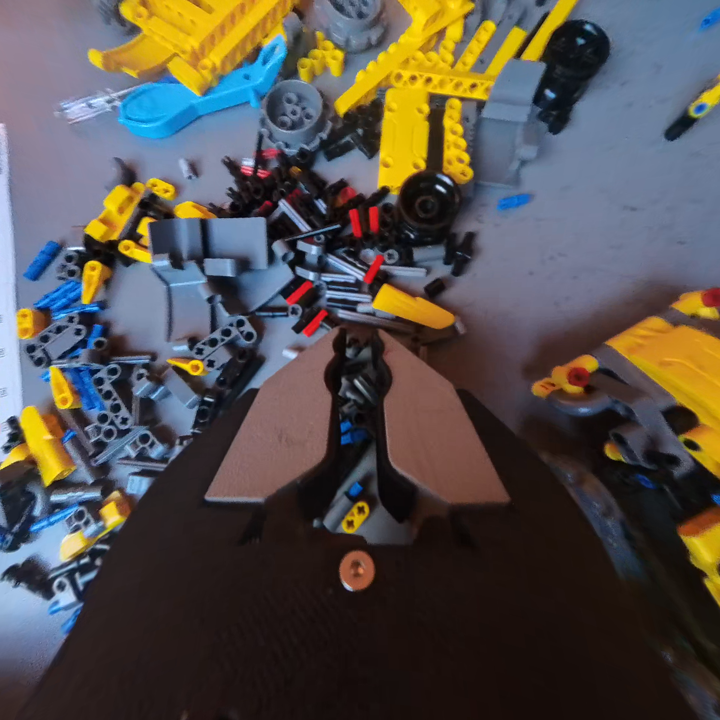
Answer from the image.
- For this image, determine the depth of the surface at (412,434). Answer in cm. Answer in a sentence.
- It's about 7.9 cm away.
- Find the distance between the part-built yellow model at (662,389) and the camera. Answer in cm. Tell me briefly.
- About 11.2 cm from the camera.
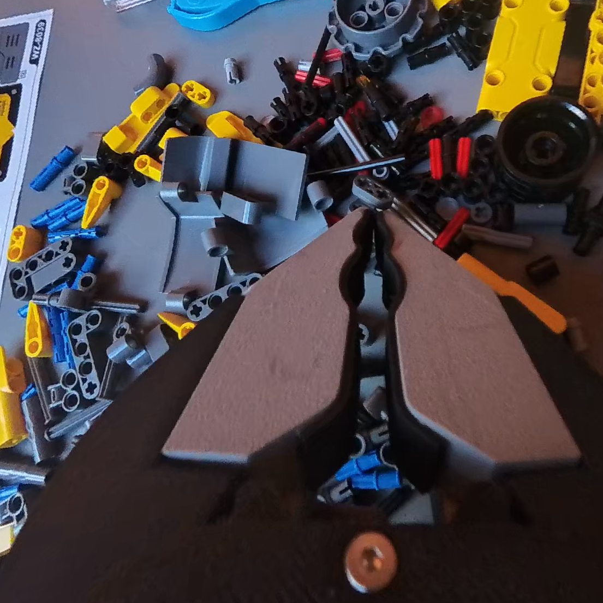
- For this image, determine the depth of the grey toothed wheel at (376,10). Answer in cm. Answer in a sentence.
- It's about 16.0 cm away.
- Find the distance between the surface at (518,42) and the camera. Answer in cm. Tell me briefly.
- About 13.7 cm from the camera.
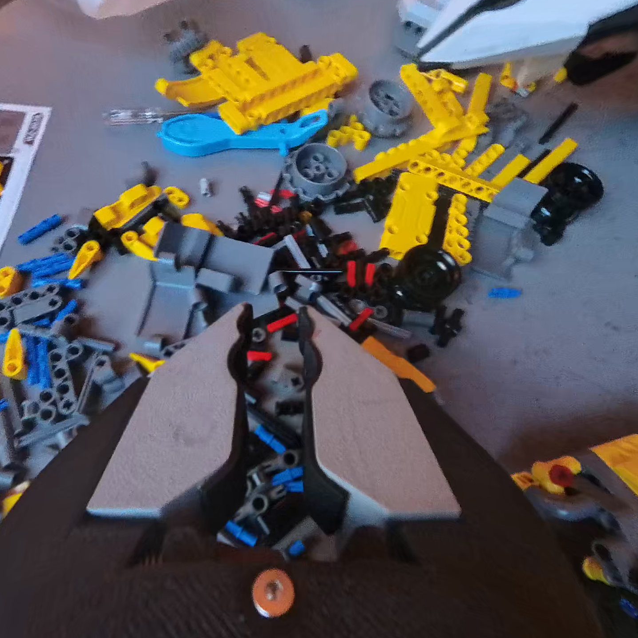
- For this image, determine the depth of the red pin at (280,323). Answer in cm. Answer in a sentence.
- It's about 17.9 cm away.
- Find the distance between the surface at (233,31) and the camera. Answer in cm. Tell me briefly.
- About 26.7 cm from the camera.
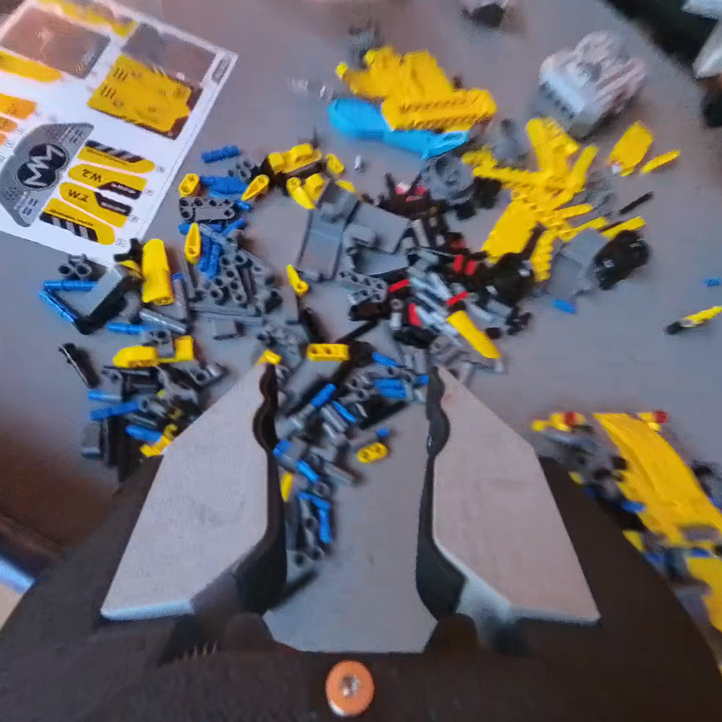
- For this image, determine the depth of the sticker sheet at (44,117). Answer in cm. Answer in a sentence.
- It's about 25.3 cm away.
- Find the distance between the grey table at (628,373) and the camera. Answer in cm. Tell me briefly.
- About 29.2 cm from the camera.
